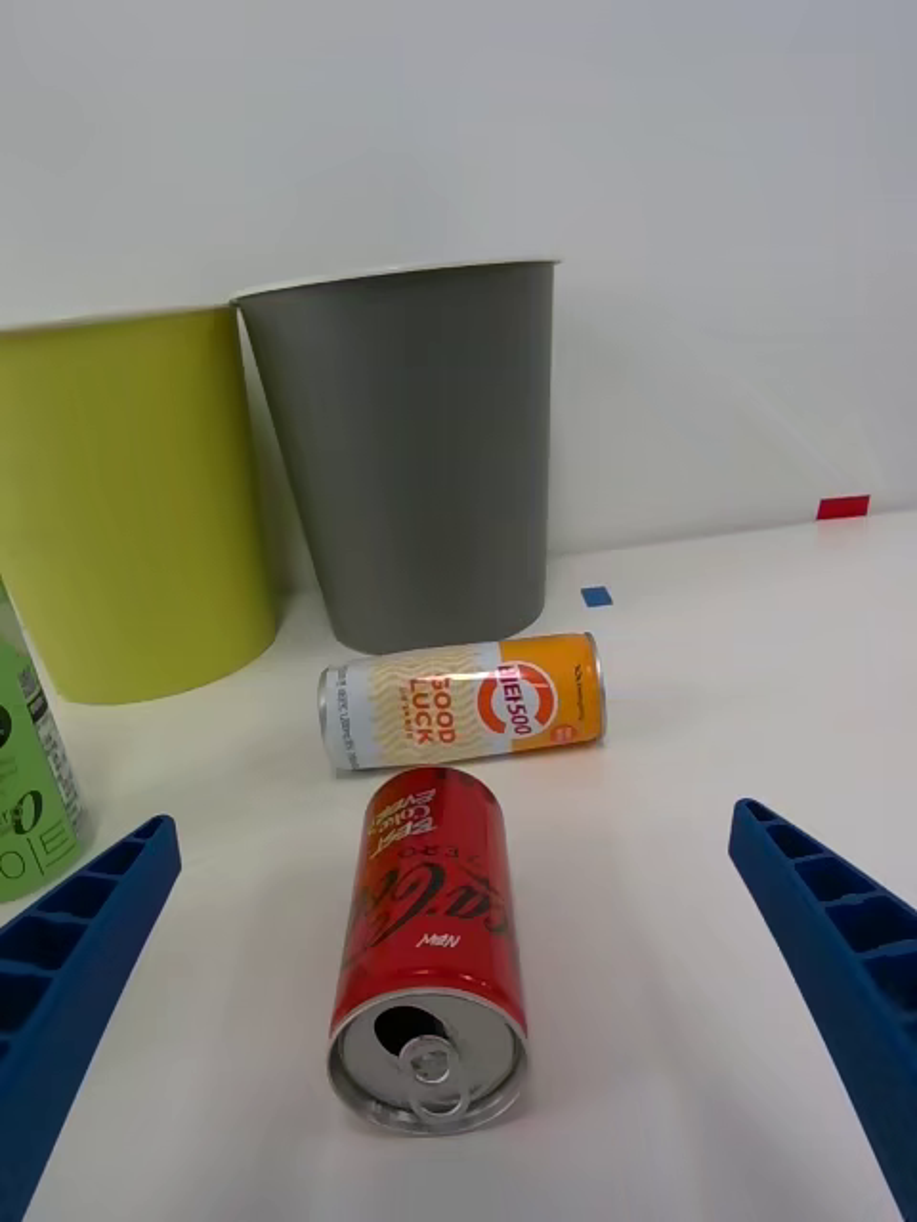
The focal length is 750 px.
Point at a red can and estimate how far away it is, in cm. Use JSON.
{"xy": [428, 942], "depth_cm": 19.5}
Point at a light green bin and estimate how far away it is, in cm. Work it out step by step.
Position in the image: (123, 501)
Opposite edges: (115, 321), (156, 696)
Size in the image = sqrt((156 - 115)^2 + (696 - 321)^2) = 377 px
Real size ≈ 22.6 cm
Depth = focal length * real size / size in the image = 750 * 22.6 / 377 = 45.0 cm
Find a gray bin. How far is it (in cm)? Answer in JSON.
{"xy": [413, 445], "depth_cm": 42.9}
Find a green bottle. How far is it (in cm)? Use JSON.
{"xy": [29, 762], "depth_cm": 30.6}
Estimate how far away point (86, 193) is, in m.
0.505
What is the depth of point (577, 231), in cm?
54.0
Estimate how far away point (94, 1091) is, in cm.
22.5
